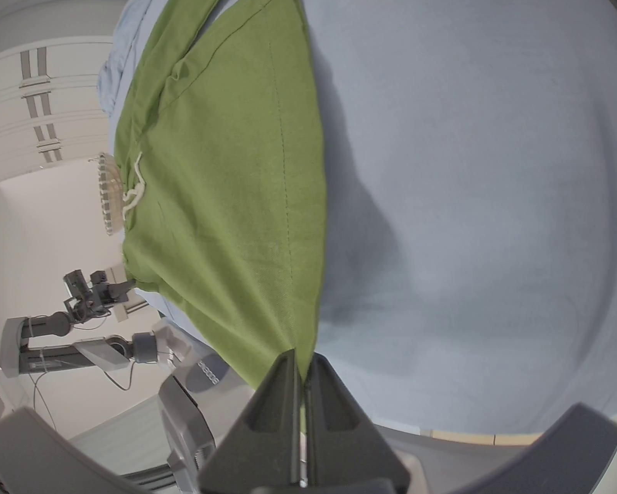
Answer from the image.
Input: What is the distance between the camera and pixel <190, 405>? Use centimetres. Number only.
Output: 19.7
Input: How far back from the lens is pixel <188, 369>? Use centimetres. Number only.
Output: 25.4
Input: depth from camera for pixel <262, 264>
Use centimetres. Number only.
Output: 11.6
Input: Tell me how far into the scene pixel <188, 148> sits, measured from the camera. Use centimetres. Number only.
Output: 12.7
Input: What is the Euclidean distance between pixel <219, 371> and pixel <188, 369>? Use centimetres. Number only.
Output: 6.4
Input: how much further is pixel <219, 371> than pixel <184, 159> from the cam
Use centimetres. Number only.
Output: 11.0
